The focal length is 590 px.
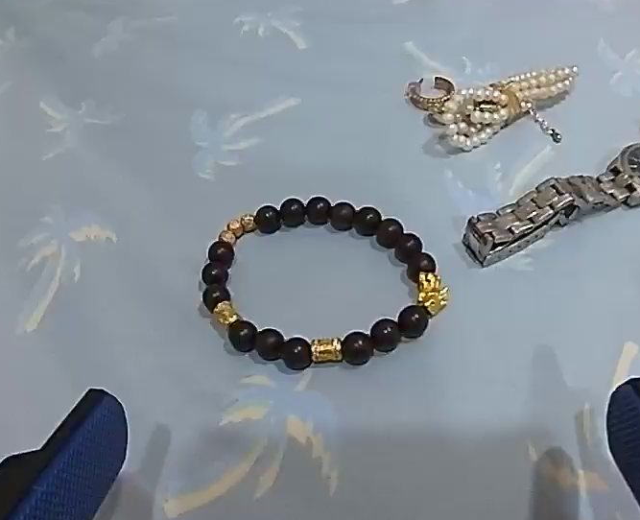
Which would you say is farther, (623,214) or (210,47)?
(210,47)

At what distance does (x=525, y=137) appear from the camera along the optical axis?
0.197 meters

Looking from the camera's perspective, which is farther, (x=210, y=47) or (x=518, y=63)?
(x=210, y=47)

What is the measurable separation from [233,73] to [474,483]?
0.199 m

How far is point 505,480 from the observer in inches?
4.86

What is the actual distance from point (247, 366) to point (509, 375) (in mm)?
68

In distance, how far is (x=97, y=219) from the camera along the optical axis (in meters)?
0.200

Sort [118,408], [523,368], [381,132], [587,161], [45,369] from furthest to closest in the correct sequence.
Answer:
1. [381,132]
2. [587,161]
3. [45,369]
4. [523,368]
5. [118,408]

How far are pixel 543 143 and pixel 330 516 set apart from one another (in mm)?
143

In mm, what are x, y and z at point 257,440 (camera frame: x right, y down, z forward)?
(-16, 44, 140)

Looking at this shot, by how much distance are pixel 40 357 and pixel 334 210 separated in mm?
102

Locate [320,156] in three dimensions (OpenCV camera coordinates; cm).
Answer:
(0.0, -3.6, 20.5)

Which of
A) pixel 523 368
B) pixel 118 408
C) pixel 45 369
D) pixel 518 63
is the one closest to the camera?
pixel 118 408

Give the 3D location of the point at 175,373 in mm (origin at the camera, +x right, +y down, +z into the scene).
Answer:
(-39, 31, 155)

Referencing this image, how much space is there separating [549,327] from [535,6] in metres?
0.191

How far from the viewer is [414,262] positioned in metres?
0.163

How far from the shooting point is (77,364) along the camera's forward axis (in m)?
0.161

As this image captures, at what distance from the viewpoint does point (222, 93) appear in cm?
24.2

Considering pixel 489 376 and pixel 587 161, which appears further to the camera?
pixel 587 161

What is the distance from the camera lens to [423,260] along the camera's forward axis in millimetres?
162

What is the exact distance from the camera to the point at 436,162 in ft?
0.641

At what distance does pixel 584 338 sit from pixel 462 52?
14.8cm

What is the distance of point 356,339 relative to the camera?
0.485 feet
